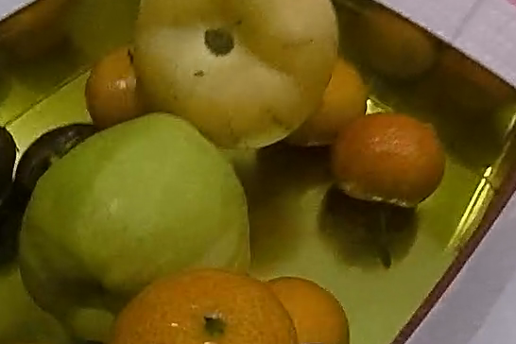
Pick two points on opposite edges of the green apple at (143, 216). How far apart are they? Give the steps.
Real size ≈ 6.9 cm
Opposite edges: (22, 279), (233, 170)
Apparent size = sqrt((233 - 22)^2 + (279 - 170)^2) = 237 px
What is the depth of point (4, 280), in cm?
20.7
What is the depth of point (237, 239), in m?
0.168
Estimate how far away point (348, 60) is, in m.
0.243
